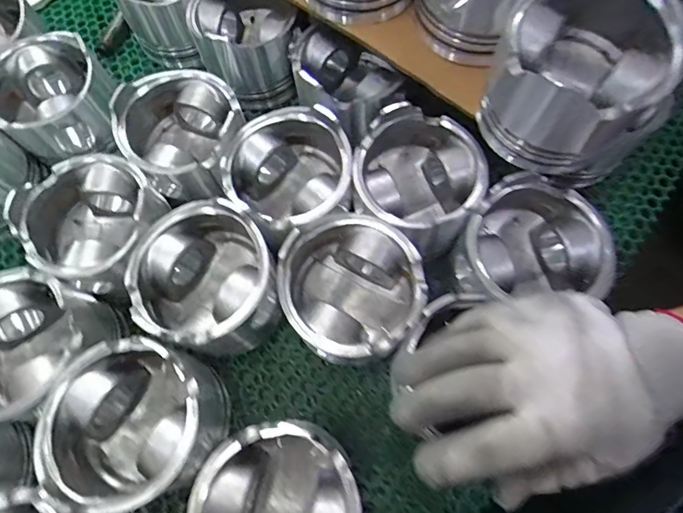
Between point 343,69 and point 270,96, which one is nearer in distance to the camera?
point 343,69

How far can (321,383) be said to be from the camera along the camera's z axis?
1.149 feet

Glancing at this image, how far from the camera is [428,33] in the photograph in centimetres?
32.1

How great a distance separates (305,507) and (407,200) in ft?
0.74

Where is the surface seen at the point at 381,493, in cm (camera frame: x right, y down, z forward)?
(2.7, 16.2, 32.6)

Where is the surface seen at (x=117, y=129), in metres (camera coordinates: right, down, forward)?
(-0.164, -0.093, 0.330)

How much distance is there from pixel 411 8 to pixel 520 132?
0.14m

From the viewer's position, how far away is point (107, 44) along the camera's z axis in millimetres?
448

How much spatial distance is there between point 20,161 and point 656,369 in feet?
1.55

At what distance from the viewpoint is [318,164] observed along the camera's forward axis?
374 mm

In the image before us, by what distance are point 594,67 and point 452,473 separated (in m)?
0.26

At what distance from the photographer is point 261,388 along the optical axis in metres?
0.35

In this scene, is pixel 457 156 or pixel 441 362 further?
pixel 457 156

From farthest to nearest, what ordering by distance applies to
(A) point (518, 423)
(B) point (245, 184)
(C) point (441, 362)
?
(B) point (245, 184)
(C) point (441, 362)
(A) point (518, 423)

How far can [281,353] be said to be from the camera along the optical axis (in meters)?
0.36

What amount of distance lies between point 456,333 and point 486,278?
0.165ft

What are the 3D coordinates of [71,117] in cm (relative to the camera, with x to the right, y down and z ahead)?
(-21.8, -11.2, 36.3)

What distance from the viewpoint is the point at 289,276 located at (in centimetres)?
29.7

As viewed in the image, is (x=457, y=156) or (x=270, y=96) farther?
(x=270, y=96)

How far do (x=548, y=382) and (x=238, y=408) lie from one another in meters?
0.22

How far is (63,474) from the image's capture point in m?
0.27

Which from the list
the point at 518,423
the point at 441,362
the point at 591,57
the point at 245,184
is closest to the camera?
the point at 518,423

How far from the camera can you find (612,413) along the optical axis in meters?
0.23
